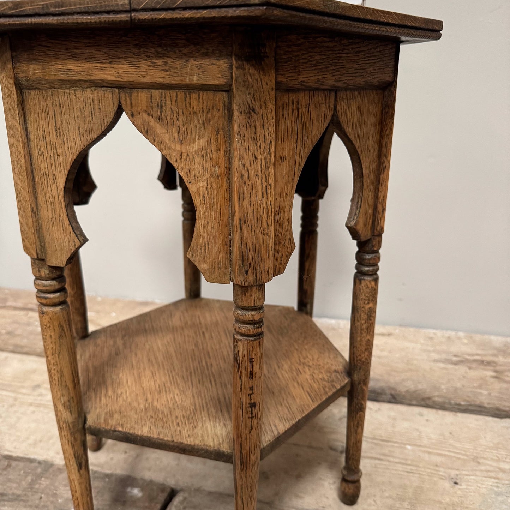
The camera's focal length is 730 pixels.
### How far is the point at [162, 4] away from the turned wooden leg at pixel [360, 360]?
45.2 cm

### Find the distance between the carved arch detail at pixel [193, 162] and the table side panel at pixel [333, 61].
15.8 cm

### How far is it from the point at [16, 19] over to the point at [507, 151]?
82.1 cm

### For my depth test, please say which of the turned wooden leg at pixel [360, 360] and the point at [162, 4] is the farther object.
the turned wooden leg at pixel [360, 360]

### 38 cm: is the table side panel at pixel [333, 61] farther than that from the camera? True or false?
true

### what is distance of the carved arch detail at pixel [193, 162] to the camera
65.1 cm

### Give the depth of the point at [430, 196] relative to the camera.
122.7 cm

